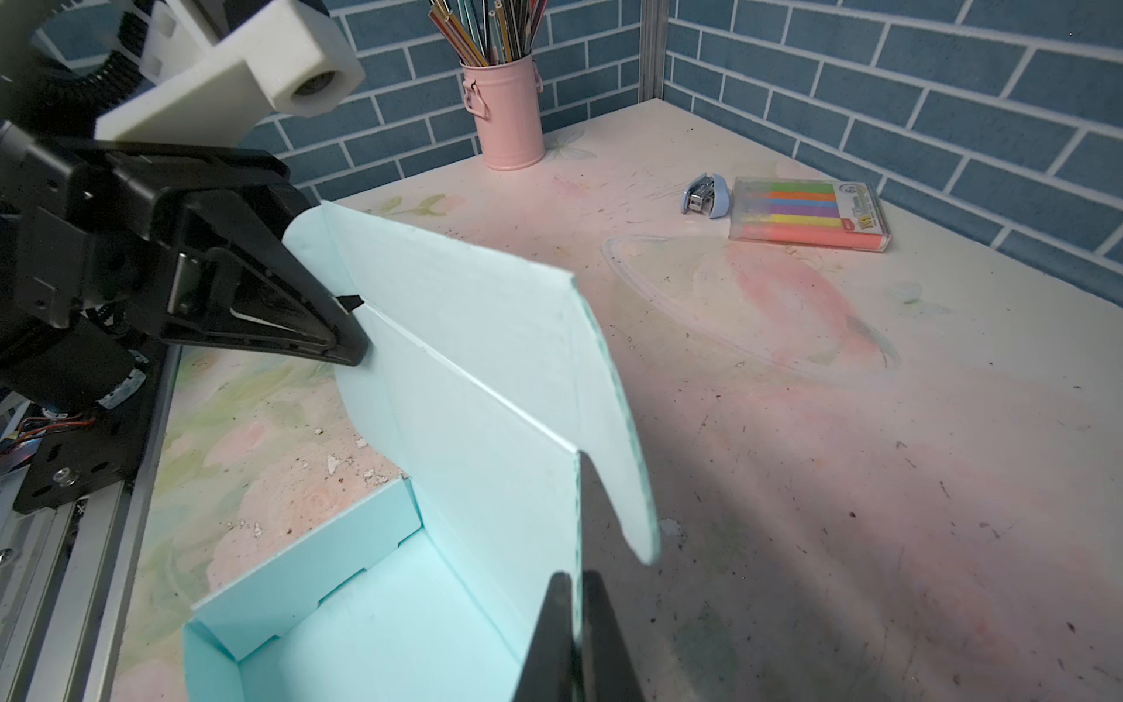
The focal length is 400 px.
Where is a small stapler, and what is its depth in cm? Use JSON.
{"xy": [708, 193], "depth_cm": 43.7}
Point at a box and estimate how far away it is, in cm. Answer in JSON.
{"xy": [395, 605], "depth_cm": 22.1}
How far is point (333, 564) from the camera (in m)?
0.219
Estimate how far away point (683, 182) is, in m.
0.498
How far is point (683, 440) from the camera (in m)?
0.274
